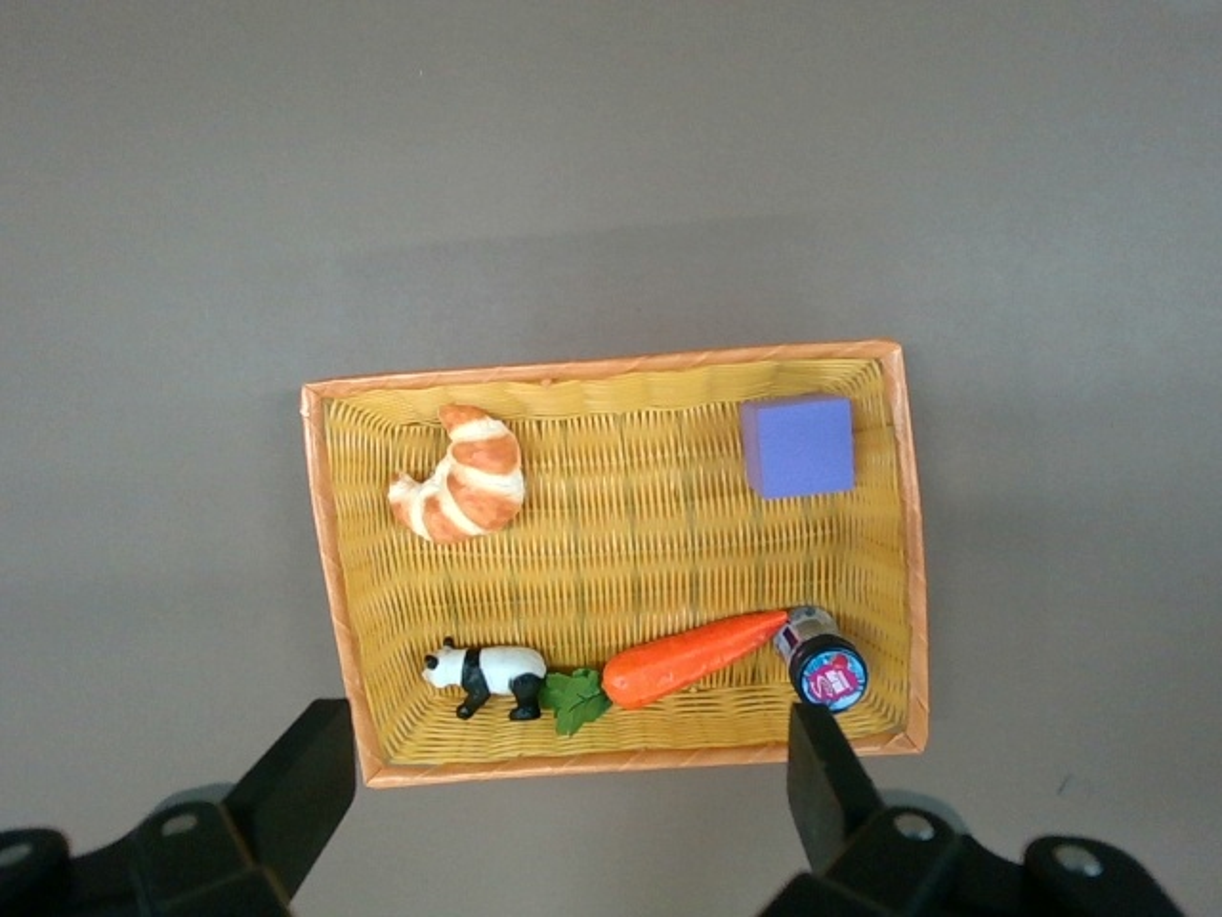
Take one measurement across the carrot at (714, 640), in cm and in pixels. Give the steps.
Physical size ≈ 13.9 cm
Opposite edges: (606, 691), (779, 610)
Size in the image = √((779 - 606)² + (691 - 610)²) = 191 px
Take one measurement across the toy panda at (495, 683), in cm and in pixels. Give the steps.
Physical size ≈ 8.6 cm
Opposite edges: (424, 675), (540, 689)
Size in the image = √((540 - 424)² + (689 - 675)²) = 117 px
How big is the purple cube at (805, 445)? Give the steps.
Physical size ≈ 7.2 cm
Opposite edges: (743, 451), (851, 442)
Size in the image = √((851 - 743)² + (451 - 442)²) = 108 px
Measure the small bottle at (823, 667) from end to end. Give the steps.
Physical size ≈ 7.3 cm
Opposite edges: (788, 620), (851, 704)
Size in the image = √((851 - 788)² + (704 - 620)²) = 105 px
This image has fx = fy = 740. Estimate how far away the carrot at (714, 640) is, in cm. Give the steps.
Distance from the camera = focal length · physical size / size in the image = 740 · 13.9 / 191 = 53.9 cm
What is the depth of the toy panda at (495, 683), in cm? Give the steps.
Distance from the camera = focal length · physical size / size in the image = 740 · 8.6 / 117 = 54.4 cm
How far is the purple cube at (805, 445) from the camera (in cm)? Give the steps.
Distance from the camera = focal length · physical size / size in the image = 740 · 7.2 / 108 = 49.3 cm
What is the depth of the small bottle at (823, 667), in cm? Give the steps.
Distance from the camera = focal length · physical size / size in the image = 740 · 7.3 / 105 = 51.4 cm
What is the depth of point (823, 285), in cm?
53.6
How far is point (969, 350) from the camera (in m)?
0.541
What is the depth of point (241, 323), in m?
0.541
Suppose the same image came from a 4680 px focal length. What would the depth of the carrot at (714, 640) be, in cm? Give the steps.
Distance from the camera = focal length · physical size / size in the image = 4680 · 13.9 / 191 = 340.6 cm
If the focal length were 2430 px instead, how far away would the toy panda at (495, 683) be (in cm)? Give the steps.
Distance from the camera = focal length · physical size / size in the image = 2430 · 8.6 / 117 = 178.6 cm
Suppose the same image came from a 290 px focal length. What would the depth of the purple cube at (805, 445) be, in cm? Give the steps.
Distance from the camera = focal length · physical size / size in the image = 290 · 7.2 / 108 = 19.3 cm
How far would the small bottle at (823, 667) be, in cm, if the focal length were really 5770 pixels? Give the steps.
Distance from the camera = focal length · physical size / size in the image = 5770 · 7.3 / 105 = 401.2 cm
